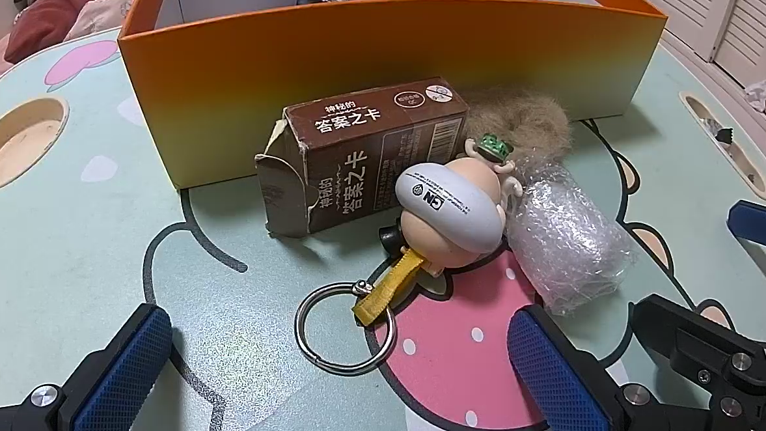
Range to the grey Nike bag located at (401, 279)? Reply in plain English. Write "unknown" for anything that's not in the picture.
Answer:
unknown
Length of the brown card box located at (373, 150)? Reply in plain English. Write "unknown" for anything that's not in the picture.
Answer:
Lengthwise, the brown card box located at (373, 150) comes in at around 7 cm.
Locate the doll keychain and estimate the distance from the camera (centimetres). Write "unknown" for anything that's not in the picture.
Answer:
(448, 206), 10 cm
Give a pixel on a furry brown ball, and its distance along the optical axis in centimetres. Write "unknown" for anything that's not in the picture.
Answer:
(529, 121), 13 cm
